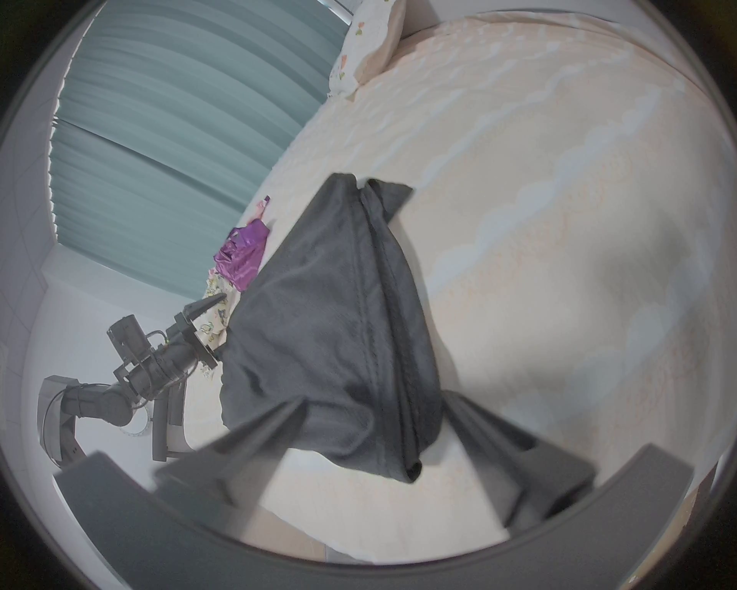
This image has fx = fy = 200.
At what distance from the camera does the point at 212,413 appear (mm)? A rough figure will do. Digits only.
364
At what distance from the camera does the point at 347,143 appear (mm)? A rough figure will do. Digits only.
265
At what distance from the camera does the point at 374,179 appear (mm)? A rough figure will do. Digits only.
159
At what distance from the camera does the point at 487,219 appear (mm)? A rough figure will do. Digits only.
91
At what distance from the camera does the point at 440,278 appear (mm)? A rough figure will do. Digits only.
101
